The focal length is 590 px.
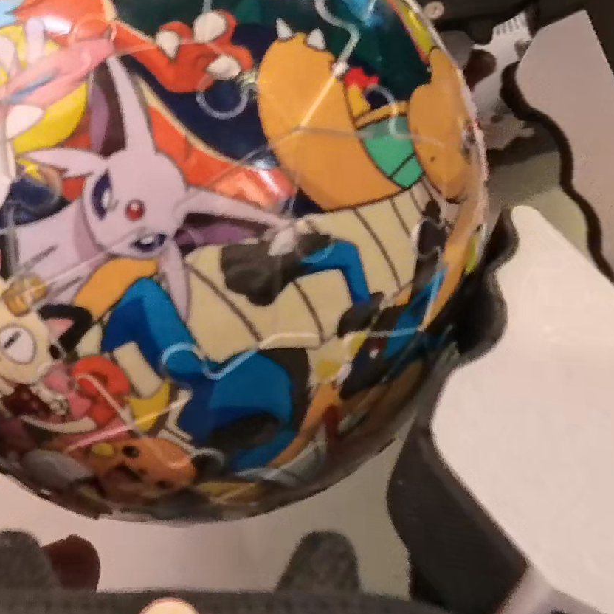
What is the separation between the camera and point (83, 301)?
76 mm

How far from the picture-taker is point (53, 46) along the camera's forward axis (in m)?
0.072

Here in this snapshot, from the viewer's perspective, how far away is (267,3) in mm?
79

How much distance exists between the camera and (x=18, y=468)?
0.093 meters

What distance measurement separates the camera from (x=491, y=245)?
0.120 metres

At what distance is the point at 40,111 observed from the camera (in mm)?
71

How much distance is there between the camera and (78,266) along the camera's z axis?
74 mm

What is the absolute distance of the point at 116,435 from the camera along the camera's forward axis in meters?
0.085

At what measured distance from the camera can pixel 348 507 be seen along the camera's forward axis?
216 millimetres
